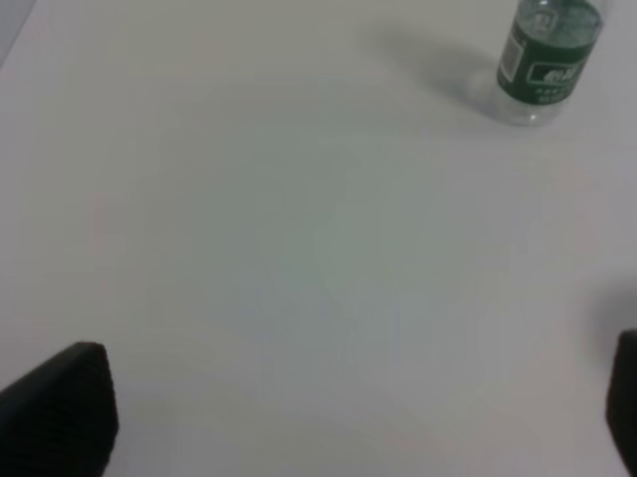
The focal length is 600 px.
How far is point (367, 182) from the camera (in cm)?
43.0
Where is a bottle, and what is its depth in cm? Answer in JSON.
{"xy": [553, 35], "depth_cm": 38.3}
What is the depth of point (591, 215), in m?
0.416
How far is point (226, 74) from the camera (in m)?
0.489
